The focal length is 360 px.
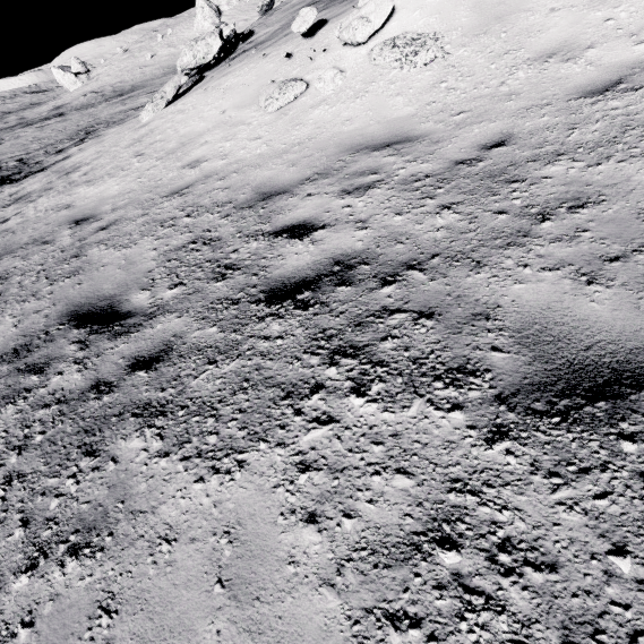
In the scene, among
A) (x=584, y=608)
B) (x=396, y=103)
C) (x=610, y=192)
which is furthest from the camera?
(x=396, y=103)

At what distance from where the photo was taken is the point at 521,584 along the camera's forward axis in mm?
1398

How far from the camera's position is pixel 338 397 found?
2.21 metres

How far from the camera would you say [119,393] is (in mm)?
2830

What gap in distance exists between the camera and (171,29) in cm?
3916

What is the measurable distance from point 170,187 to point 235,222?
2.76 meters

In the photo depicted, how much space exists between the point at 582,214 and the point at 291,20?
38.1ft

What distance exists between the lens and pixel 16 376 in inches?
137

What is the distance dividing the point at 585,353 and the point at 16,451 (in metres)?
3.92

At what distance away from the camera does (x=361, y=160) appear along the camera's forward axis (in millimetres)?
4737

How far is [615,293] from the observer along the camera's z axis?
2.27m

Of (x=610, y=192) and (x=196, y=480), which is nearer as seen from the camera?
(x=196, y=480)

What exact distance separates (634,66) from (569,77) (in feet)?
1.96

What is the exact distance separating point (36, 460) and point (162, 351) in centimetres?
116

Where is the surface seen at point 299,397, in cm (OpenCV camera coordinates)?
(-15, 49, 229)

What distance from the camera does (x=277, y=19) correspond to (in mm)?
11677

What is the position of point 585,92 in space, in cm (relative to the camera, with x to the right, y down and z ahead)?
(291, -253, 420)

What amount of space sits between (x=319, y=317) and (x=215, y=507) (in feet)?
4.91

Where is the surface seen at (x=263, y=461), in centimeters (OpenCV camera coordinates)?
(-34, 80, 203)

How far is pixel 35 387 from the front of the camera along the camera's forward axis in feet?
10.6

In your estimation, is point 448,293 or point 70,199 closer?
point 448,293

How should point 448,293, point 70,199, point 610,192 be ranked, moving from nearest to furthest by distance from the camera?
1. point 448,293
2. point 610,192
3. point 70,199

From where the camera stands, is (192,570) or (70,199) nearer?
(192,570)
